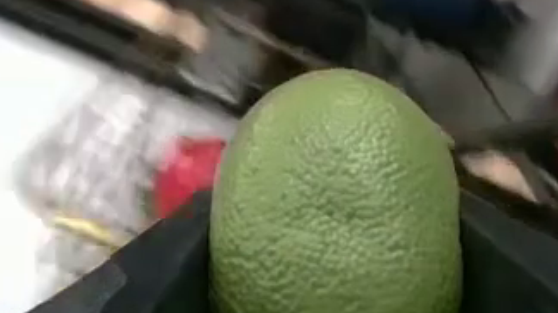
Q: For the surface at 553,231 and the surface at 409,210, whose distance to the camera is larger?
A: surface at 553,231
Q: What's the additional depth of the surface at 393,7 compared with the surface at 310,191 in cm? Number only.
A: 214.7
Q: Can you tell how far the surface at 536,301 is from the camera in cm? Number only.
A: 7.0
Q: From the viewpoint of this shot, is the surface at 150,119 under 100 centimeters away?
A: Yes
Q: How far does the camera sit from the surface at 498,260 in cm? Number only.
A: 7.9
